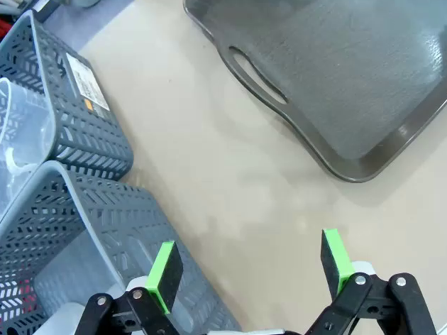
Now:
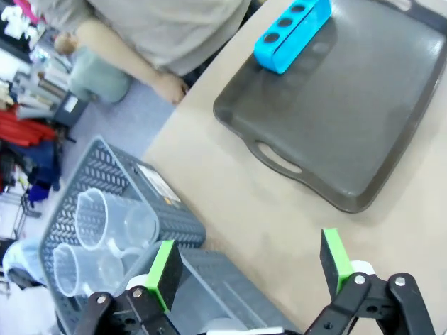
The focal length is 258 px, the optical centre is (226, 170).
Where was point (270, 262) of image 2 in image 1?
[213, 220]
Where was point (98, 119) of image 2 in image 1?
[64, 22]
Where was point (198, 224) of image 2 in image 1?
[125, 145]
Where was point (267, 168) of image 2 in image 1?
[237, 87]
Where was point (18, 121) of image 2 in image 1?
out of view
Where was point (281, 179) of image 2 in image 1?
[253, 107]
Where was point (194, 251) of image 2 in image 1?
[104, 185]
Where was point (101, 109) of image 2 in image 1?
[70, 12]
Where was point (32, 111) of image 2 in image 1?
[0, 7]
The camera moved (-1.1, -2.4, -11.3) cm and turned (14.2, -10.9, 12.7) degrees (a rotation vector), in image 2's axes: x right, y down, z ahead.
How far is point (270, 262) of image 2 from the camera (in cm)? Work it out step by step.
Same point in image 1: (213, 220)
Lens distortion: too large to triangulate
Depth by eye ≈ 34.4 cm
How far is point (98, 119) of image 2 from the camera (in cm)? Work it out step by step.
Same point in image 1: (64, 22)
Lens distortion: too large to triangulate
Depth by eye ≈ 229.4 cm
